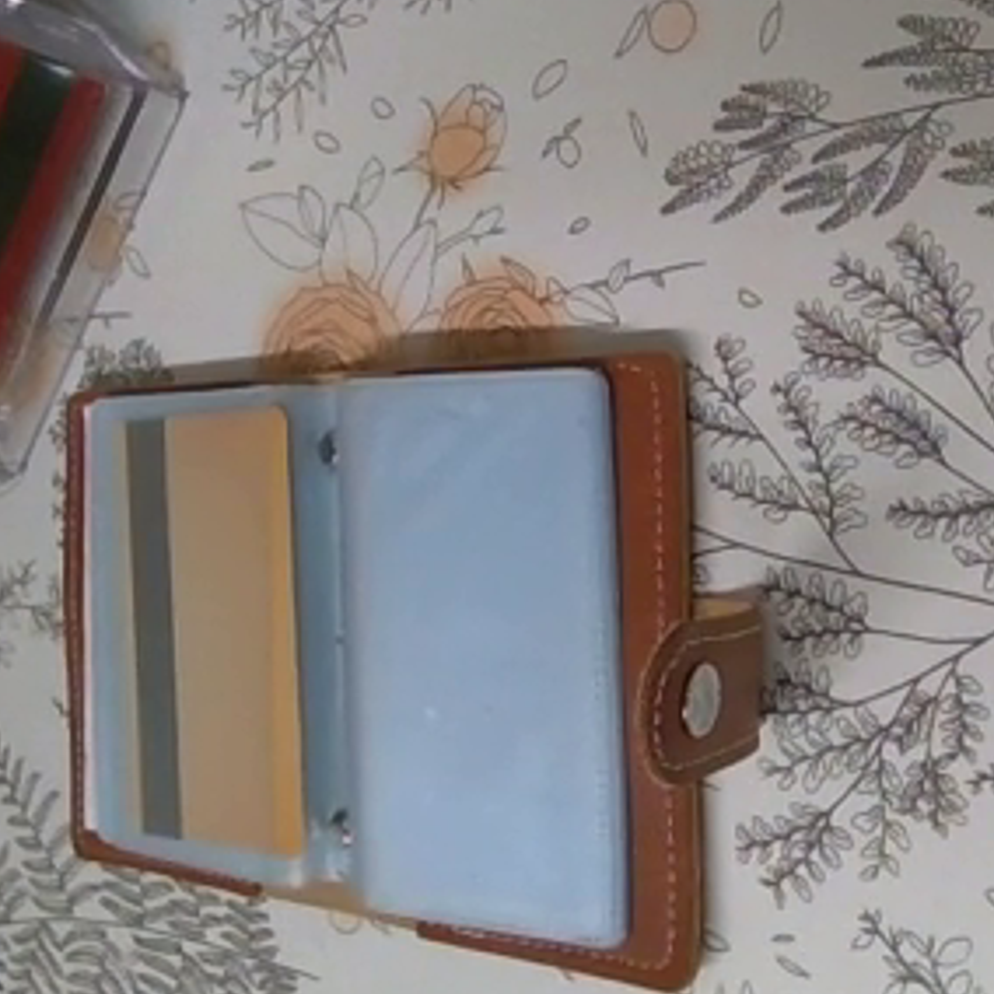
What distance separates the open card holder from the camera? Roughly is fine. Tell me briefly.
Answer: About 9 inches from the camera.
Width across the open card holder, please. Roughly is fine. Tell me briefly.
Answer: The open card holder: about 4 inches.
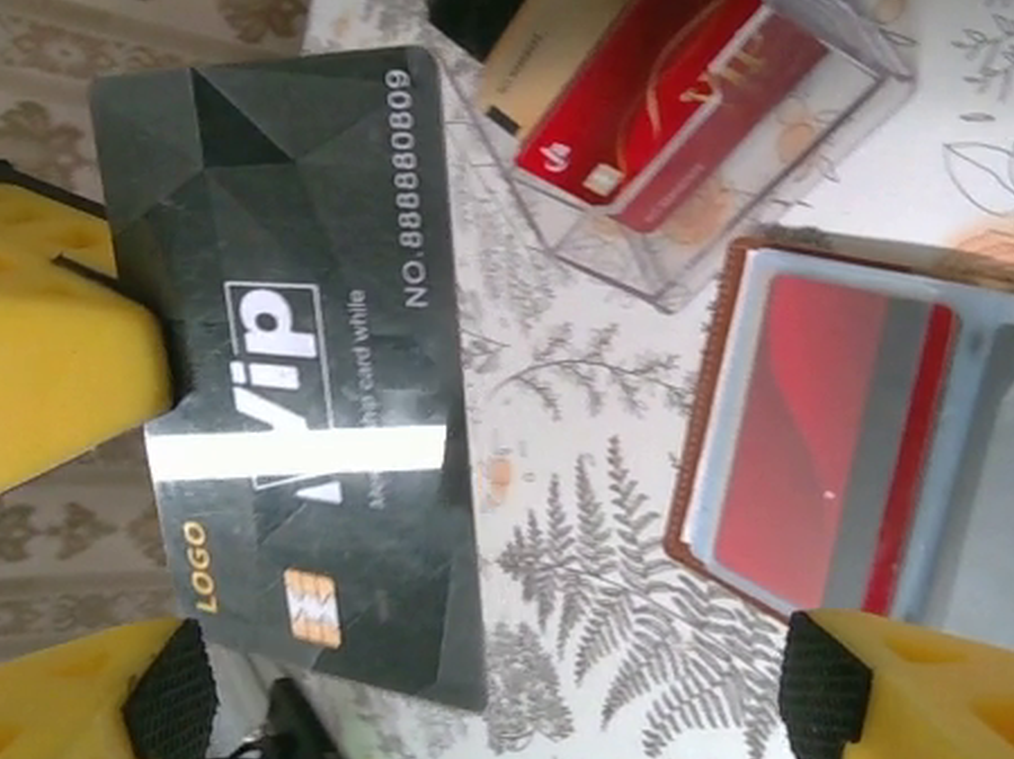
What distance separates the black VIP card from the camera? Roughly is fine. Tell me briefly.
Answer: About 5 inches from the camera.
